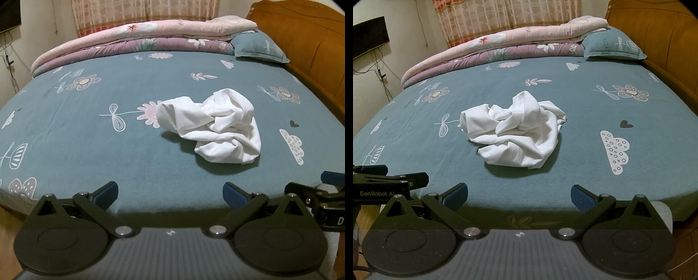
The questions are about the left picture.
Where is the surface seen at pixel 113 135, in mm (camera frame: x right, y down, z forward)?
(-142, -22, 384)

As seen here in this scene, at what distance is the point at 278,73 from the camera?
2.466ft

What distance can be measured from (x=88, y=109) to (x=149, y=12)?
233.3 cm

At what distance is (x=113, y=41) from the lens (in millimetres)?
904

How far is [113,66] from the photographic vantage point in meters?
0.76

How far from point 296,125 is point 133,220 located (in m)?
0.55

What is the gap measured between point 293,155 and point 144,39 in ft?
3.49

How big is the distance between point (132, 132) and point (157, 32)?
34.13 inches

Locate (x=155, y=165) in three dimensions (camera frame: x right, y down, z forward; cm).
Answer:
(-3.2, 4.3, 32.8)

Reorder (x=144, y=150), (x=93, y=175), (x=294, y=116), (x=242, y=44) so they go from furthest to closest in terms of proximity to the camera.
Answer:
1. (x=242, y=44)
2. (x=294, y=116)
3. (x=144, y=150)
4. (x=93, y=175)

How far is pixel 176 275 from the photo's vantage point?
0.122 ft

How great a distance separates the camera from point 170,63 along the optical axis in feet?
2.47

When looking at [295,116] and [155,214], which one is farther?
[295,116]

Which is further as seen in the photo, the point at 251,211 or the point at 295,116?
the point at 295,116

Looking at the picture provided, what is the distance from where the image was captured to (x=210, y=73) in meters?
0.66

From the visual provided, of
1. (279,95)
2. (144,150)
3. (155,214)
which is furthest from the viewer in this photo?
(279,95)

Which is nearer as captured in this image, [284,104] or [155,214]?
[155,214]

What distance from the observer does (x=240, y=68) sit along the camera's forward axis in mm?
751

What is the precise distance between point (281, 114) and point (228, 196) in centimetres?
49.5

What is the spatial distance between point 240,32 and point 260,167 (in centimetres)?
105.0

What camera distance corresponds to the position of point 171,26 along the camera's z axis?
2.783 feet

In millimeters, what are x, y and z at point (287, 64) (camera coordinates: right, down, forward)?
(843, -581, 813)

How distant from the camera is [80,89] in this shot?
585mm
